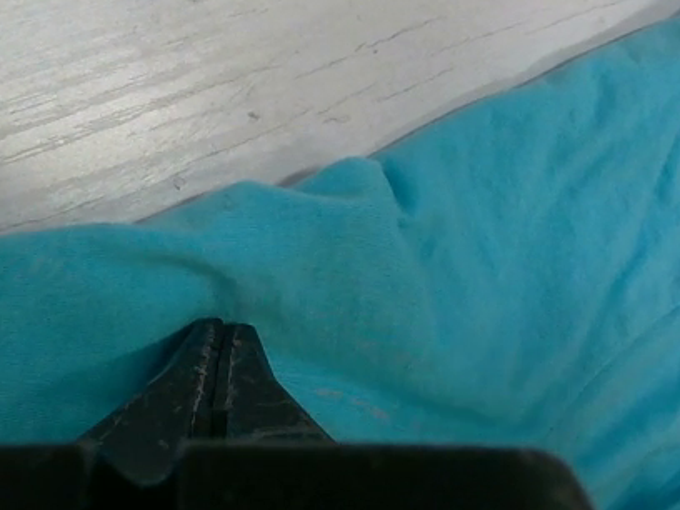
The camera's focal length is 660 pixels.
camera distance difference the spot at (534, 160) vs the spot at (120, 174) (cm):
5.2
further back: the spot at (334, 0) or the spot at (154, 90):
spot at (334, 0)
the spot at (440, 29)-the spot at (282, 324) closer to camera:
spot at (282, 324)
